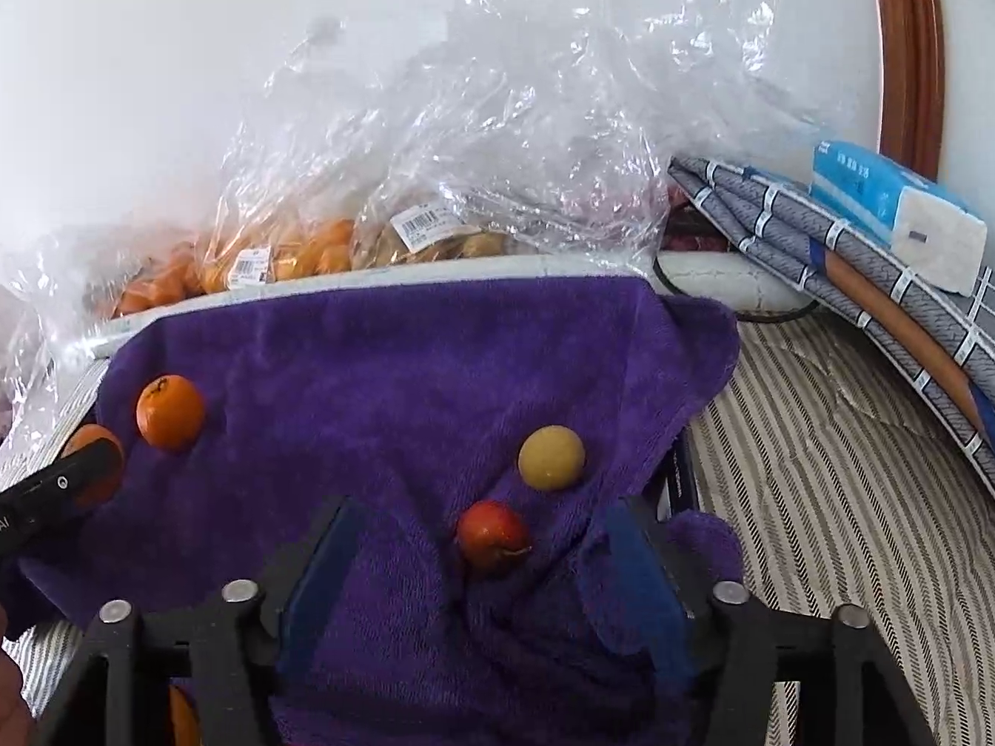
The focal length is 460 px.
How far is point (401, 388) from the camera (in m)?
0.217
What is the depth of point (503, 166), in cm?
26.8
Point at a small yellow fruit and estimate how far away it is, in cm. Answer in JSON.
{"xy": [551, 459], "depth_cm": 15.5}
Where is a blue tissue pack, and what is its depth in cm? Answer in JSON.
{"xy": [848, 185], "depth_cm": 22.2}
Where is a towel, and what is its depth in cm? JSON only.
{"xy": [445, 682], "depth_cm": 11.4}
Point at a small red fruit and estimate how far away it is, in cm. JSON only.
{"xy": [494, 542], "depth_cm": 13.4}
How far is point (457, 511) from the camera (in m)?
0.158
